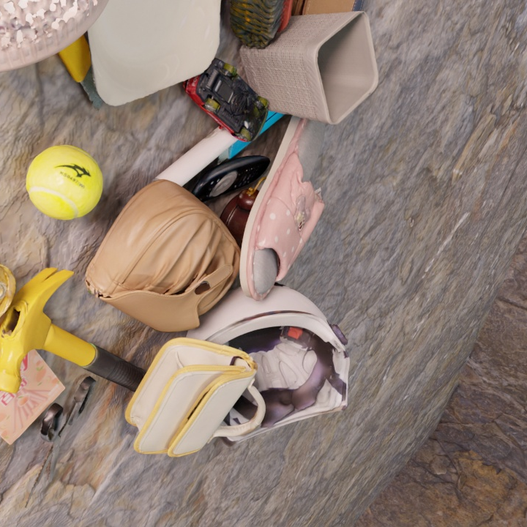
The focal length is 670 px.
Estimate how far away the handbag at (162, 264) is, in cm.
73.1
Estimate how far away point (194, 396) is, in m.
0.803
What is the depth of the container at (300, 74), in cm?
72.2
